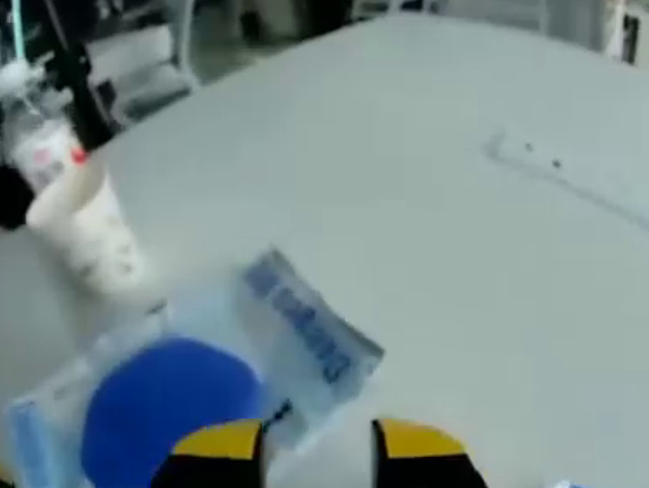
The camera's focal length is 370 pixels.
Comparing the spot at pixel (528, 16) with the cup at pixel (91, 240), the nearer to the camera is the cup at pixel (91, 240).
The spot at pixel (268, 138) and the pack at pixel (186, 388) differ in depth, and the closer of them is the pack at pixel (186, 388).
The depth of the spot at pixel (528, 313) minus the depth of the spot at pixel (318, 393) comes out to 1.0 inches.
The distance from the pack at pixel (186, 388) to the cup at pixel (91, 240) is 4.2 inches.
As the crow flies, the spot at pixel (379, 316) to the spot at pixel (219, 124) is 12.8 inches.
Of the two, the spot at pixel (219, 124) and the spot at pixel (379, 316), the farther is the spot at pixel (219, 124).
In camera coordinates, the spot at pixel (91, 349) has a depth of 7.3 inches.
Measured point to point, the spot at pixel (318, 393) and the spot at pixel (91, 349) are 5.6 inches apart.
